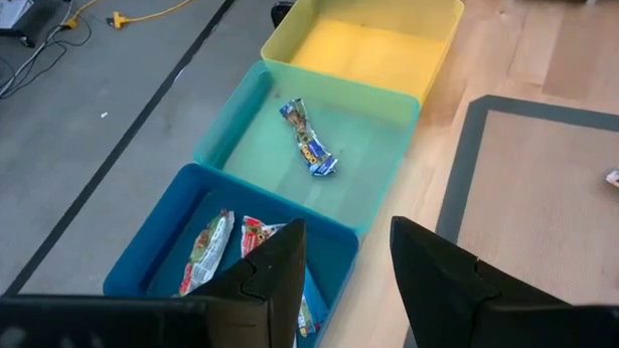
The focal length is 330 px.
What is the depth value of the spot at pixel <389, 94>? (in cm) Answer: 41.7 centimeters.
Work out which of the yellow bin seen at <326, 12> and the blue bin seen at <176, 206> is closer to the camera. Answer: The blue bin.
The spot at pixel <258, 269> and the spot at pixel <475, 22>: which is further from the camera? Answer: The spot at pixel <475, 22>.
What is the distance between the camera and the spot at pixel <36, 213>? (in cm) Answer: 167.3 centimeters.
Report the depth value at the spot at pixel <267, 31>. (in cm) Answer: 195.9 centimeters.
